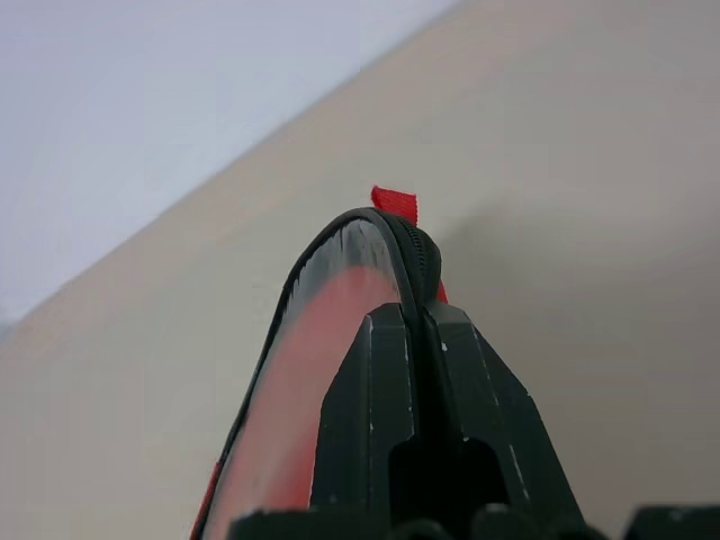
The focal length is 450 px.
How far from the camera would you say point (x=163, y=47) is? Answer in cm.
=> roughly 43.4 centimetres
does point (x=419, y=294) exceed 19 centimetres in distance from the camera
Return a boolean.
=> false
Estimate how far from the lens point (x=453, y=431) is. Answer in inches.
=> roughly 2.4 inches
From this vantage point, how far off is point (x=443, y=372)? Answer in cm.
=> roughly 6.8 centimetres
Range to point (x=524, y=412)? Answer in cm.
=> roughly 6.4 centimetres
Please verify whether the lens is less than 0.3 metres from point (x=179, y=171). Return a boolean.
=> false
